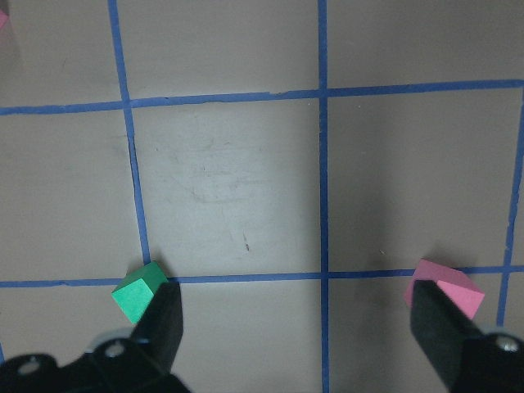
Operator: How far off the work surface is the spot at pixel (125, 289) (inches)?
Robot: Its height is 2.0 in.
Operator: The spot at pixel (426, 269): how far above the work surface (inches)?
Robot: Its height is 0.8 in.
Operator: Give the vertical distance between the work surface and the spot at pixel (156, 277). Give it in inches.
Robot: It's 0.9 in up.
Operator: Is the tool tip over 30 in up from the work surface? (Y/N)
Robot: N
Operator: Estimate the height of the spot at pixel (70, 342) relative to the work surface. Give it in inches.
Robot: It's 0.0 in up.
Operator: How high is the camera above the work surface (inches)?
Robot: The camera is at 18.7 in.
